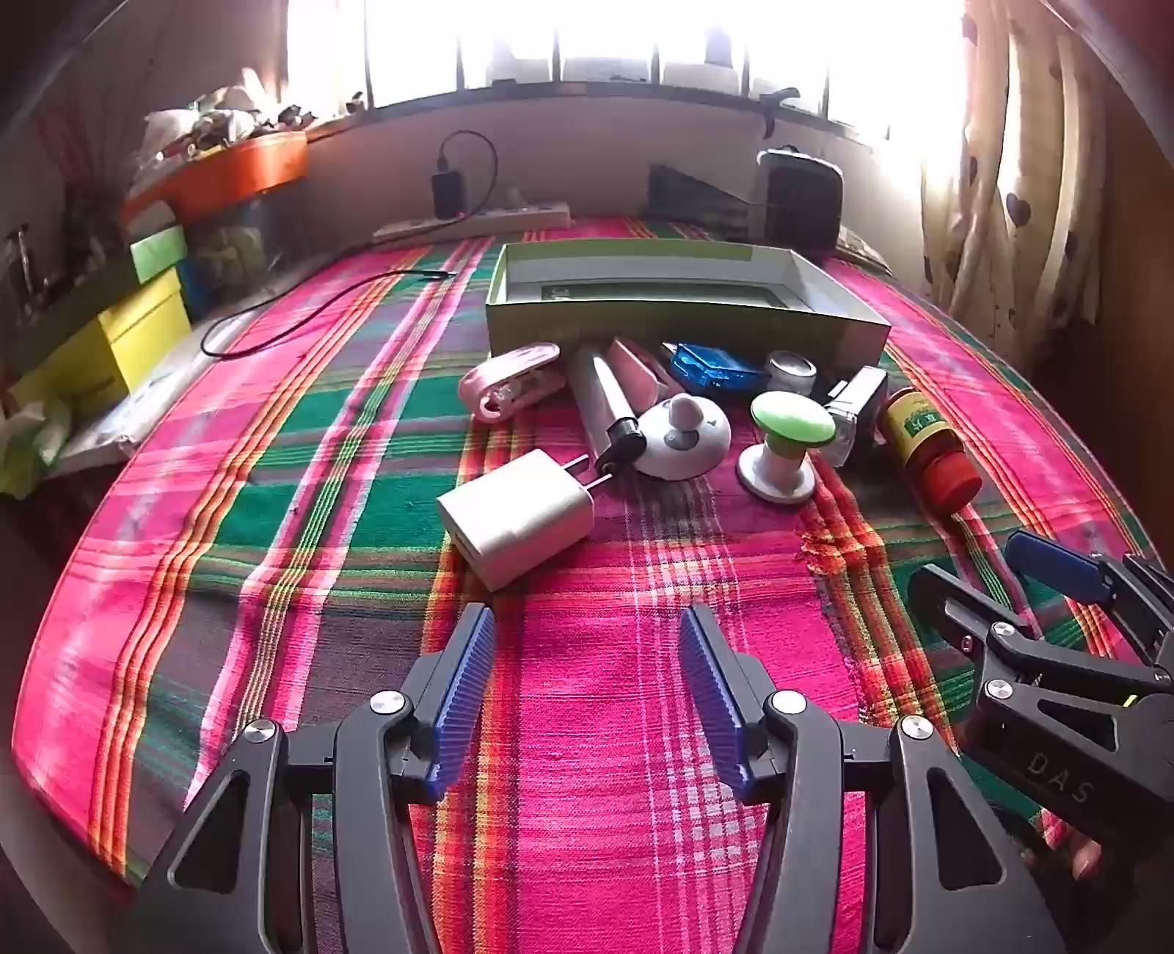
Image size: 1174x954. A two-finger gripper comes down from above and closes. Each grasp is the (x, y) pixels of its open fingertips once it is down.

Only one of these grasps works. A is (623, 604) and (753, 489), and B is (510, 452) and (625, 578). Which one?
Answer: B

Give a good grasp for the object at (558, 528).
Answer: [[445, 611], [613, 493]]

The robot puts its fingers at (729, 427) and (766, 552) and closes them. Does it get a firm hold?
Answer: No

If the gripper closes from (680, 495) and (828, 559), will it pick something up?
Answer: No

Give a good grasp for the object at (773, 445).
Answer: [[715, 438], [842, 488]]

